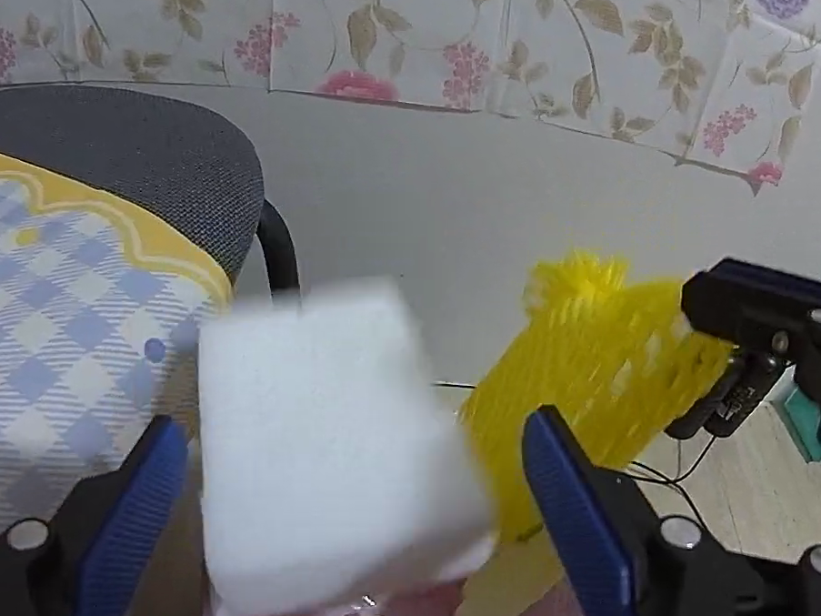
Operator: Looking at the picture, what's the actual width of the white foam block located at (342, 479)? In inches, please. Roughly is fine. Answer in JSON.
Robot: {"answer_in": 3}
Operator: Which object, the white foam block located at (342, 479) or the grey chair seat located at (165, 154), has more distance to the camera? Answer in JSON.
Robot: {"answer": "grey chair seat"}
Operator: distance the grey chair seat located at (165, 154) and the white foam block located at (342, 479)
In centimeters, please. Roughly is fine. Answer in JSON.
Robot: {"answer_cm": 22}
